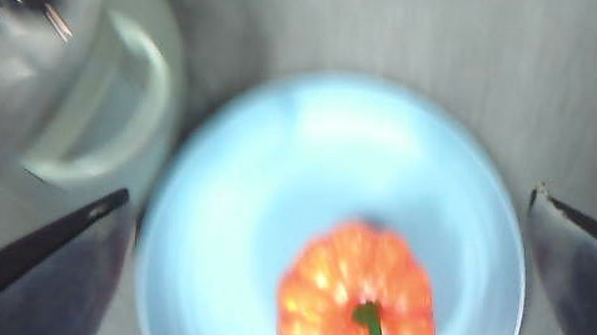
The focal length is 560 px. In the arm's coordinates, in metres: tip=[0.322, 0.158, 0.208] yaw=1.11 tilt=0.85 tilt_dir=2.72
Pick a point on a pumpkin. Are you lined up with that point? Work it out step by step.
Pumpkin: pixel (354, 294)
Going straight down, the gripper lands at: (341, 293)
Gap right in the picture ≈ 0.006 m
Gap up in the picture ≈ 0.000 m
Picture right, in the arm's axes = (cos(yaw), sin(yaw)) = (cos(1.11), sin(1.11)) = (0.445, 0.896)
Picture up, in the arm's axes = (-sin(yaw), cos(yaw)) = (-0.896, 0.445)
Move = gap right * picture right + gap up * picture up = 0.006 * (0.445, 0.896) + 0.000 * (-0.896, 0.445) = (0.003, 0.005) m
Target = tip + move = (0.322, 0.158) + (0.003, 0.005) = (0.325, 0.163) m
Length of the move = sqrt(0.003^2 + 0.005^2) = 0.006 m
Lined up (within 0.02 m)? 0.006 < 0.02, so yes
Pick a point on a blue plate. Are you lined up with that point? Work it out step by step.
Blue plate: pixel (307, 154)
Going straight down, the gripper lands at: (341, 293)
Gap right in the picture ≈ -0.022 m
Gap up in the picture ≈ 0.087 m
Picture right, in the arm's axes = (cos(yaw), sin(yaw)) = (cos(1.11), sin(1.11)) = (0.445, 0.896)
Picture up, in the arm's axes = (-sin(yaw), cos(yaw)) = (-0.896, 0.445)
Move = gap right * picture right + gap up * picture up = -0.022 * (0.445, 0.896) + 0.087 * (-0.896, 0.445) = (-0.088, 0.019) m
Target = tip + move = (0.322, 0.158) + (-0.088, 0.019) = (0.234, 0.177) m
Length of the move = sqrt((-0.088)^2 + 0.019^2) = 0.090 m
Lined up (within 0.02 m)? 0.090 >= 0.02, so no
